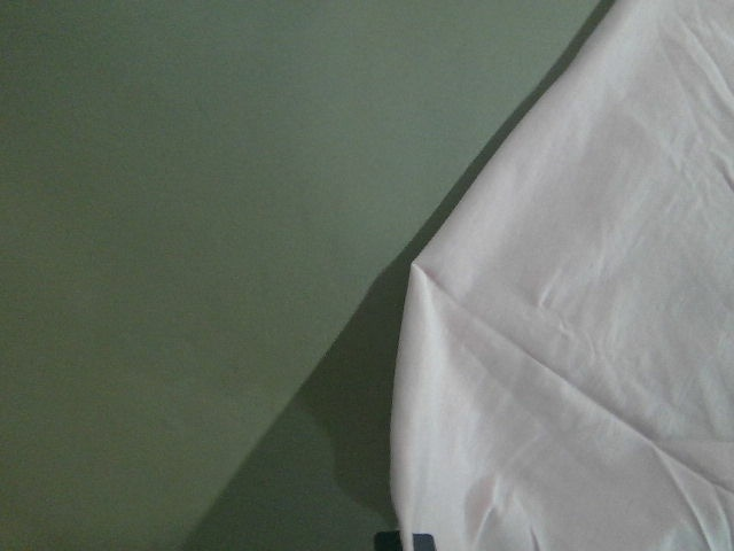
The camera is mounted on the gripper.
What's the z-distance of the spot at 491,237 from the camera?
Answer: 0.23 m
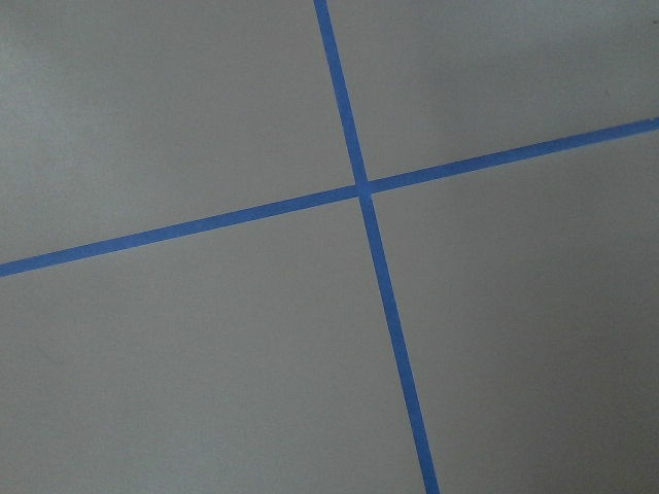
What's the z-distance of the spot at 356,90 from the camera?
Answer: 0.38 m
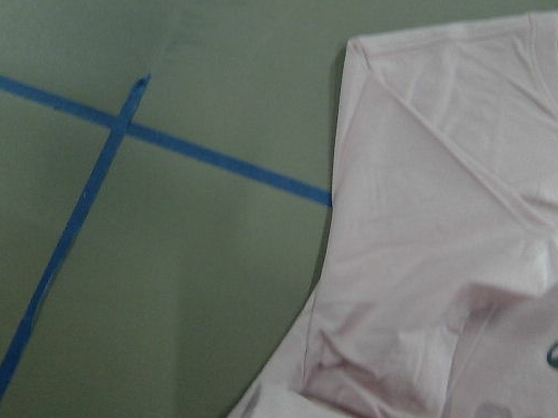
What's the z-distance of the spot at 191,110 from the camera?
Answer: 0.36 m
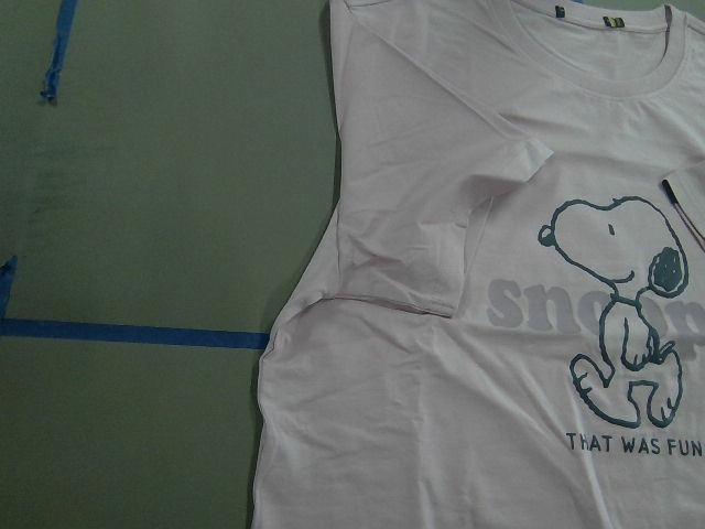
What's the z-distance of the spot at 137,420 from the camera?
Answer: 0.29 m
